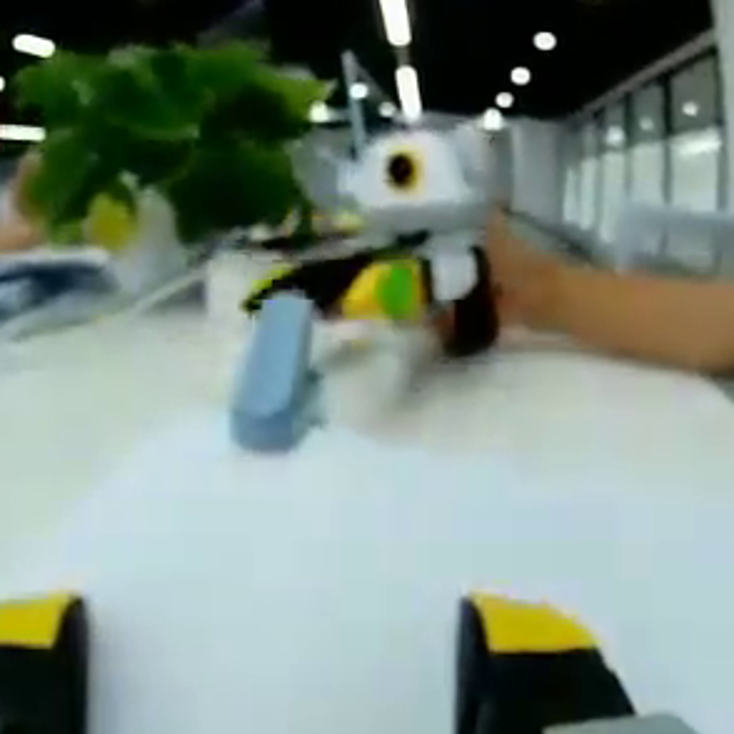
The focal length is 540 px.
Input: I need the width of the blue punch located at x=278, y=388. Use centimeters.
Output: 2.8
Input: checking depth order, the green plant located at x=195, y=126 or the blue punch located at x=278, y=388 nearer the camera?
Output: blue punch
